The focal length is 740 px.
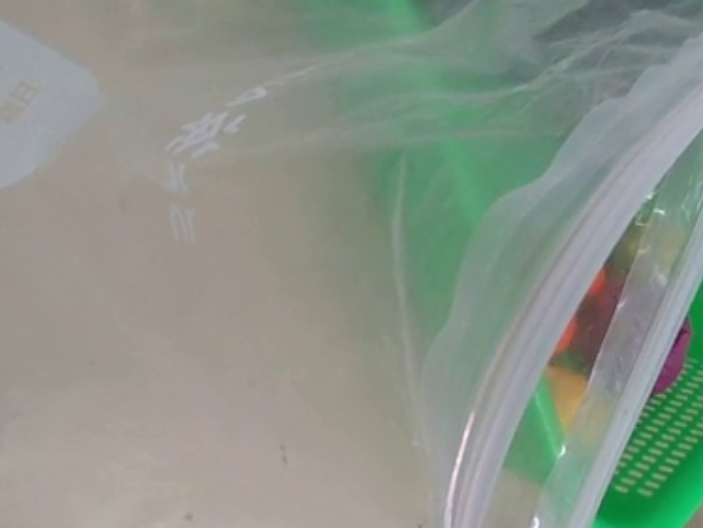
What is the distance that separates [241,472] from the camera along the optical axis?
1.055ft

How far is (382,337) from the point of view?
1.214 ft

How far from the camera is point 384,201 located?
0.374 m

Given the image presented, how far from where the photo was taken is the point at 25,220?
0.930ft

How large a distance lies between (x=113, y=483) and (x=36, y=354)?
0.190 ft

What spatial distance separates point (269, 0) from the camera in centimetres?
34.8

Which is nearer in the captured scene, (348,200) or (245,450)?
(245,450)

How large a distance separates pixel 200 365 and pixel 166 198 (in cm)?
7.0

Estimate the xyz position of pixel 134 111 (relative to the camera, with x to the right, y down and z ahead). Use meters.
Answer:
(-0.085, -0.060, 0.310)

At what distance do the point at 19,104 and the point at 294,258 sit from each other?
12.3 centimetres

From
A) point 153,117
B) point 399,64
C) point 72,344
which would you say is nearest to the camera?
point 72,344

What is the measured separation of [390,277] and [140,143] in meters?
0.134

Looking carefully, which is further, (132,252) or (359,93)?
(359,93)

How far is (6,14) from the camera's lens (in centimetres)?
28.7

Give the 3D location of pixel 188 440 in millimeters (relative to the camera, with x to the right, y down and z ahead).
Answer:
(-67, 74, 310)

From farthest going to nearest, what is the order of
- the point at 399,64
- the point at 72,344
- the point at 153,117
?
1. the point at 399,64
2. the point at 153,117
3. the point at 72,344

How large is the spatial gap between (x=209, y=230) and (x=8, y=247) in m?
0.077

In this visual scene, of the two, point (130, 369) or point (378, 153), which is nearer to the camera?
point (130, 369)

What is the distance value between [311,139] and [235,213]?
2.09 inches

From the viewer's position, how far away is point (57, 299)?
0.941 ft

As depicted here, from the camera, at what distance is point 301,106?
0.352 m

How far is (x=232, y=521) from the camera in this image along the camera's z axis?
1.042 ft

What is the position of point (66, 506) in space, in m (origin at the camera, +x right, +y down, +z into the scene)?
(-0.107, 0.092, 0.282)
